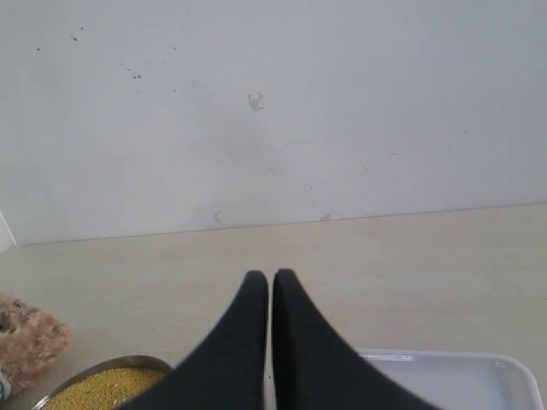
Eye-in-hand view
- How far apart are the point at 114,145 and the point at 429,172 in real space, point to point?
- About 22.4 inches
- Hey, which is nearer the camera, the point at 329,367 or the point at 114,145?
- The point at 329,367
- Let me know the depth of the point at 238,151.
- About 29.7 inches
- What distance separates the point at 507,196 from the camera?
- About 26.7 inches
